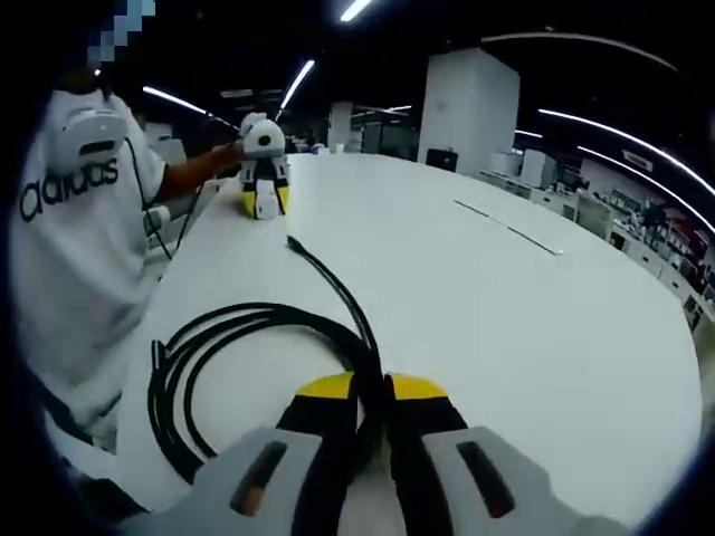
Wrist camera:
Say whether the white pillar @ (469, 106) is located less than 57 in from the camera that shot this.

no

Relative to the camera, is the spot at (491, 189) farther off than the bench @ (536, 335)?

yes

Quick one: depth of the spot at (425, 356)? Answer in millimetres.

It's 146 mm away.

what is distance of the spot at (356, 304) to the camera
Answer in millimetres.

Roughly 184 mm.

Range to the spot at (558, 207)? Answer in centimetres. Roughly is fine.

163 cm or so.

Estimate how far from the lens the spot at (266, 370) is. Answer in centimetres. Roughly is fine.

The depth is 13 cm.

